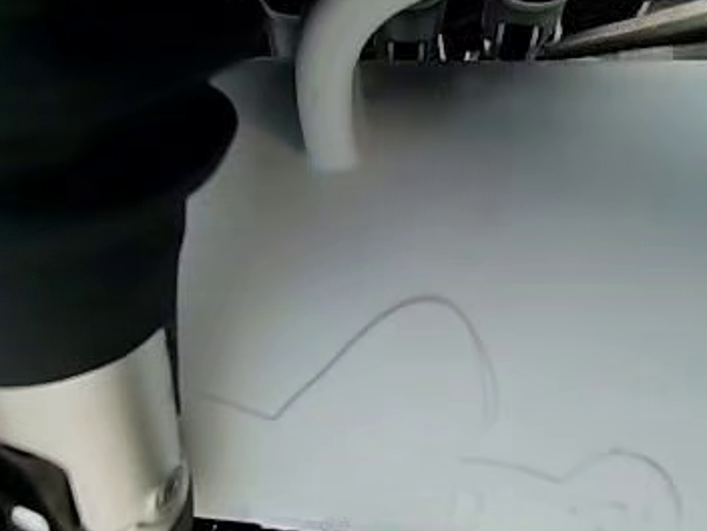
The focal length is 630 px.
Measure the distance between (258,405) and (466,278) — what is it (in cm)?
4.1

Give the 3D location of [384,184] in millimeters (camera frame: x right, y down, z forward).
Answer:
(5, -13, 98)

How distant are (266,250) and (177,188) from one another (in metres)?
0.039

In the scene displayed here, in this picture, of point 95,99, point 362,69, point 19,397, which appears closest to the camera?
point 95,99

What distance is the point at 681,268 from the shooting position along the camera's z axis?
93 millimetres

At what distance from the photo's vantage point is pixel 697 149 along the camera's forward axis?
0.093 metres

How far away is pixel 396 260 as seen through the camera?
10.1 centimetres

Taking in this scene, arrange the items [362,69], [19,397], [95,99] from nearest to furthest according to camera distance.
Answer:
[95,99] < [19,397] < [362,69]

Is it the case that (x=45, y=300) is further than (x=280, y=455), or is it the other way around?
(x=280, y=455)

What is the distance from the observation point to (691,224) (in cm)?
9.3

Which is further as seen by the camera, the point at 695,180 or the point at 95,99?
the point at 695,180

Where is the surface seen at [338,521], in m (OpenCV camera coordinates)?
(-0.002, 0.043, 0.109)

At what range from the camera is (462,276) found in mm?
98

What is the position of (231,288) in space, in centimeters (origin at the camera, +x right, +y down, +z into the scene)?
(-2.0, 0.4, 10.5)

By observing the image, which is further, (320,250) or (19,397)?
(320,250)

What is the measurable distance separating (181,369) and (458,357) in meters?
0.046

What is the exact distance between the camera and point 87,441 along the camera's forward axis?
8.3 cm

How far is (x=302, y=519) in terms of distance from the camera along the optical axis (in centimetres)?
11.0

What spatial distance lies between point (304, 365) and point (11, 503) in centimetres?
4.5

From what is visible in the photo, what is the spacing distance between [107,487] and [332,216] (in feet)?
0.166

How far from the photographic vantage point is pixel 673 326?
0.304 feet

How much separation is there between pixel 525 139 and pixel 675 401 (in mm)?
44

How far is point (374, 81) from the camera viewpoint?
0.098 m
